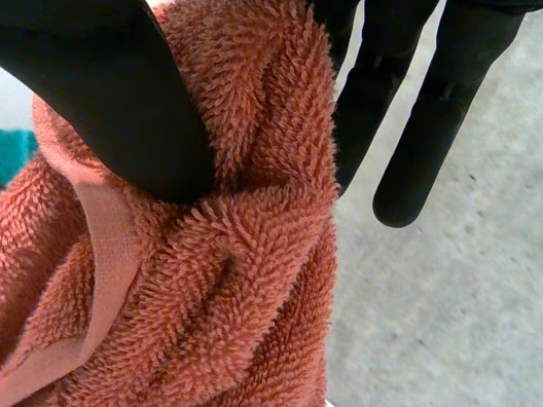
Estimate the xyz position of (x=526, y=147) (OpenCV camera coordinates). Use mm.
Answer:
(368, -81, 583)

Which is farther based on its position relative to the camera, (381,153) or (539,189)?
(381,153)

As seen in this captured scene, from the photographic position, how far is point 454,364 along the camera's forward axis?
0.58 metres

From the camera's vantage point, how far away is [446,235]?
0.61 meters

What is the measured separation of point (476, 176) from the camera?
1.996 feet

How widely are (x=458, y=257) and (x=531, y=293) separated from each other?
10.4cm

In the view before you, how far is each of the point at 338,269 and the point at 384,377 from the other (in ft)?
0.60

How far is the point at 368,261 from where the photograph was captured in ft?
2.18

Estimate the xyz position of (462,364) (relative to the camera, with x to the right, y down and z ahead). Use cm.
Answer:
(27.7, 23.4, 57.9)

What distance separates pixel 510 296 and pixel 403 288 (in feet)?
0.48

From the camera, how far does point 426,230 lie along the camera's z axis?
63.0 centimetres

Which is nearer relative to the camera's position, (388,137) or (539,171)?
(539,171)

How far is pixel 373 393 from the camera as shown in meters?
0.63

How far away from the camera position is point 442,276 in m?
0.61

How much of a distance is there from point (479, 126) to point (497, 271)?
219mm

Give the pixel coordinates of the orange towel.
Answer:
(223,309)

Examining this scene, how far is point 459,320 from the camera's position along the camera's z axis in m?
0.59

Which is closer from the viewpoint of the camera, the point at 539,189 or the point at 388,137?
the point at 539,189
